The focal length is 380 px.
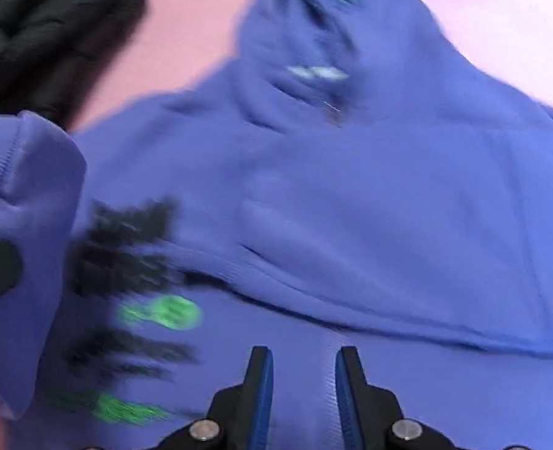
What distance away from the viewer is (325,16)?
309 millimetres

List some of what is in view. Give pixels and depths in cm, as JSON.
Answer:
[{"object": "folded black padded jacket", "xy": [38, 25], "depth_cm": 28.5}, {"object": "purple hoodie", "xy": [424, 217], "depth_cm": 22.2}, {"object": "pink bed", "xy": [549, 20], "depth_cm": 31.4}]

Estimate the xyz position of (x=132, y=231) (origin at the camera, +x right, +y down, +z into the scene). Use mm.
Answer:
(-100, 3, 248)

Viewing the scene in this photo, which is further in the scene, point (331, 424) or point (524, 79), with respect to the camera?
point (524, 79)

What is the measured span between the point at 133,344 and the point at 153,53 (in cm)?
30.7

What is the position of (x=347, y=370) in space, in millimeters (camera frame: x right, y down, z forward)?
(20, 41, 100)

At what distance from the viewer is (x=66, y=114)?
33.5cm

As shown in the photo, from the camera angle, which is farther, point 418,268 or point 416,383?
point 418,268

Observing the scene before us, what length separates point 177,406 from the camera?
19.1cm

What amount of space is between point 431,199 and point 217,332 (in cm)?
15.5

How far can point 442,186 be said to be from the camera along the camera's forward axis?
0.23 meters

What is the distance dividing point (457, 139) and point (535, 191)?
2.63 inches

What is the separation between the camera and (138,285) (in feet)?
0.75

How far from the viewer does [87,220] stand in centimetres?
25.8

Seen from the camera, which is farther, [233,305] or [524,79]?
[524,79]

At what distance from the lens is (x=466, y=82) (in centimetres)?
25.6

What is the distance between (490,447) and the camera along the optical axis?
0.505ft

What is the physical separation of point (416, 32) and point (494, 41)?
0.10 m
